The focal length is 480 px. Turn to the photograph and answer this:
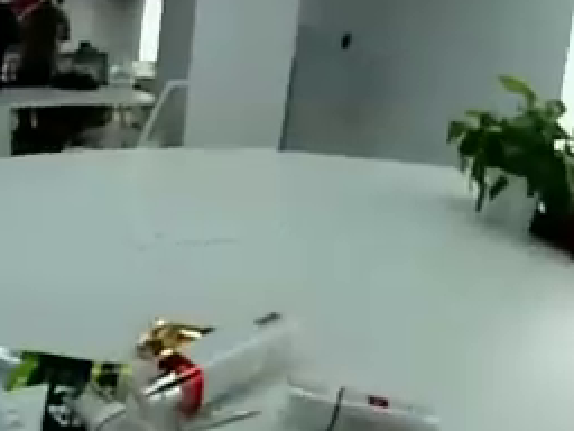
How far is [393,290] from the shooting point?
0.590 metres

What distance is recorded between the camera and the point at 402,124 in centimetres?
317.9

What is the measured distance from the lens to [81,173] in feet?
2.895

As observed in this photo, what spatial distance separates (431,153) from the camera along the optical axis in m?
3.024

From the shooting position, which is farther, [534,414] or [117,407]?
[534,414]

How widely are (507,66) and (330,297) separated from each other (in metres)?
2.564

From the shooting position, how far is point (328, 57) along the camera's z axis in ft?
12.004

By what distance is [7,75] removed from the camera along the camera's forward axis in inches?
129.77

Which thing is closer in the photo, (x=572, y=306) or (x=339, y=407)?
(x=339, y=407)

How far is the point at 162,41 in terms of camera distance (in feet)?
10.124

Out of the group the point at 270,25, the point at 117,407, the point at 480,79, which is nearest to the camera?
the point at 117,407

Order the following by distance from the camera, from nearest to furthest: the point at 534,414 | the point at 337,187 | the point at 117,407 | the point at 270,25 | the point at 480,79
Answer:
1. the point at 117,407
2. the point at 534,414
3. the point at 337,187
4. the point at 480,79
5. the point at 270,25

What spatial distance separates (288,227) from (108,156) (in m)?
0.551

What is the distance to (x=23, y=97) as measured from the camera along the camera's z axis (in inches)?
91.01

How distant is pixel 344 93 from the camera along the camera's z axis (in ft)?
11.697

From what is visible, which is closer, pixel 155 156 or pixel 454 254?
pixel 454 254

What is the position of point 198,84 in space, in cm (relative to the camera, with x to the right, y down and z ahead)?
(-52.7, -84.1, 289.3)

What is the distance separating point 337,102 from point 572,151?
274.7cm

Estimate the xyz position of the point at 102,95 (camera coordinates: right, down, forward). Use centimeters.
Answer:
(-102.5, -73.0, 254.2)

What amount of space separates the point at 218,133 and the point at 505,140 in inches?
91.04

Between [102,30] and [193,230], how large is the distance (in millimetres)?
5113

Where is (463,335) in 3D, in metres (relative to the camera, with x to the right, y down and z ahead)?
(0.207, 0.128, 0.511)

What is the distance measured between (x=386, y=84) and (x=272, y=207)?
2.693 metres
